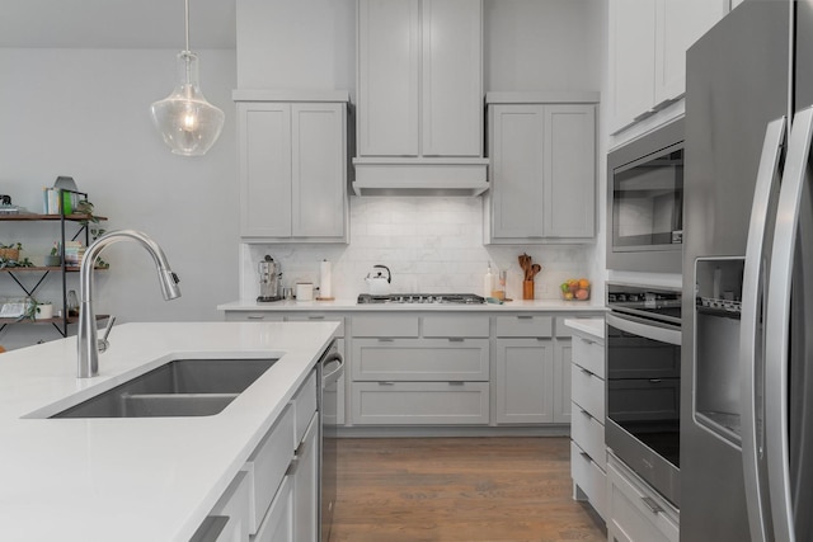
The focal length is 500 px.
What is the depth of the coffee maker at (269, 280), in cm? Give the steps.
Edges: (269, 254), (269, 301)
Physical size ≈ 36.2 cm
Size in the image = 301 − 254 = 47 px
Depth = focal length × physical size / size in the image = 500 × 36.2 / 47 = 385.1 cm
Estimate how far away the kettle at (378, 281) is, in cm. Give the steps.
Edges: (378, 264), (378, 295)
Physical size ≈ 24.4 cm
Size in the image = 295 − 264 = 31 px
Depth = focal length × physical size / size in the image = 500 × 24.4 / 31 = 393.5 cm
